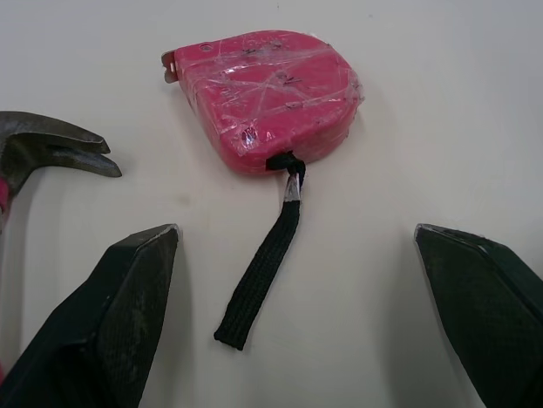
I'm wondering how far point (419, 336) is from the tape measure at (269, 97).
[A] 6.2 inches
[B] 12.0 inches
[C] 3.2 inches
[C]

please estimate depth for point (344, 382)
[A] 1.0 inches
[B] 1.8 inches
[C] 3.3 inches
[C]

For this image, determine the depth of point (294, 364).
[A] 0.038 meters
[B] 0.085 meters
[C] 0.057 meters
[B]

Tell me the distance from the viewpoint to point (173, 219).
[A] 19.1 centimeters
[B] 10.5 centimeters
[B]

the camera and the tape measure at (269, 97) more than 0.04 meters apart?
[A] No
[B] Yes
[B]

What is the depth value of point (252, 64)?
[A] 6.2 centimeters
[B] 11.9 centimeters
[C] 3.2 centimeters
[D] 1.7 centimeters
[B]

